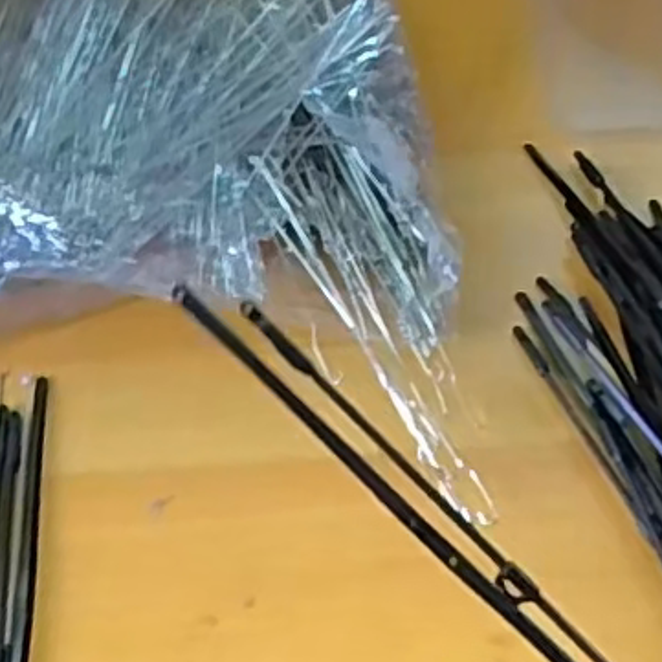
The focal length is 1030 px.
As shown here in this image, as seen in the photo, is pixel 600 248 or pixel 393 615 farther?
pixel 600 248

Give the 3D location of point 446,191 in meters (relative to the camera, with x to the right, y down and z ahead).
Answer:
(0.050, -0.060, 0.441)

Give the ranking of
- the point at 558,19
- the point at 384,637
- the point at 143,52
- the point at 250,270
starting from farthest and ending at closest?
the point at 558,19 > the point at 143,52 > the point at 250,270 > the point at 384,637

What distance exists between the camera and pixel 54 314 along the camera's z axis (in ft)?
1.350

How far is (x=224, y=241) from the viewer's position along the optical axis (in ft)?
1.258

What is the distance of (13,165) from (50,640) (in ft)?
0.581

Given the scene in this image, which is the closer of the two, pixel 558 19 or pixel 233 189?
pixel 233 189

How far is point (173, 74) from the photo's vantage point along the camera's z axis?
16.63 inches

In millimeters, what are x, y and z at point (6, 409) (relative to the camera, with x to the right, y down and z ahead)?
(-124, 30, 393)

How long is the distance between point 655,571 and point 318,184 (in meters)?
0.187

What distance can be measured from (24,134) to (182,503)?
15.9 cm

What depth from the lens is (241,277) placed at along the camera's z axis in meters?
0.377

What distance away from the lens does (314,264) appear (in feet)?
1.269

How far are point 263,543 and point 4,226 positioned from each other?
15.3 centimetres

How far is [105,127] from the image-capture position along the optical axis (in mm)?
405

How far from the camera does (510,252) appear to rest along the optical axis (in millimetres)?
418

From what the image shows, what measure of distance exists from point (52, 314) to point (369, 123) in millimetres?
151

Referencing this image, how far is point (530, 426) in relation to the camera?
37.7cm

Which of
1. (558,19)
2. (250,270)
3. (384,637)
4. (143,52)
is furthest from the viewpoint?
(558,19)

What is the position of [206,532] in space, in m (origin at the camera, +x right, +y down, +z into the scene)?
(-0.044, 0.071, 0.365)

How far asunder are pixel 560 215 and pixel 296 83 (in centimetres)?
12.3

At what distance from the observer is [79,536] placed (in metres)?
0.366
